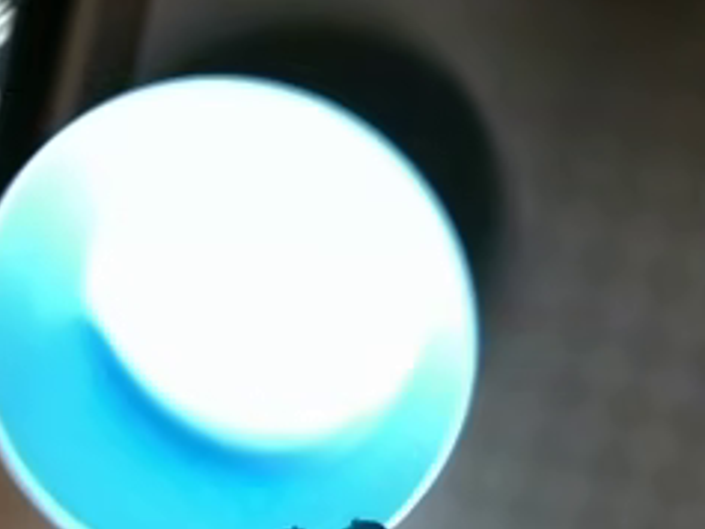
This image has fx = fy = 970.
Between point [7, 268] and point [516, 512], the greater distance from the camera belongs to point [516, 512].
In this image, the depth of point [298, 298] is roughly 26.6 cm.
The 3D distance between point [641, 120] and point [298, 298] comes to 10.2 cm.
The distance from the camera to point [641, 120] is 25.6 cm.
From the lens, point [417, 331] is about 25.8 cm away.
